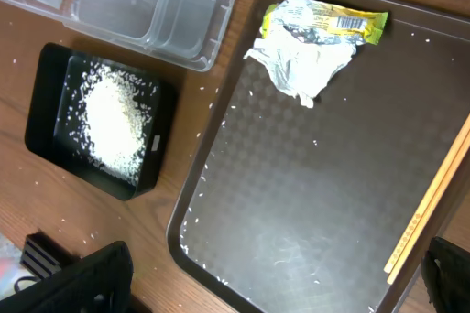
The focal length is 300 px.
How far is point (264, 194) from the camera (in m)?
0.38
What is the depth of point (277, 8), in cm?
33.4
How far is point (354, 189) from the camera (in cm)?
33.7
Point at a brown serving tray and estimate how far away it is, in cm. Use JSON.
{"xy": [296, 208], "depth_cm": 36.4}
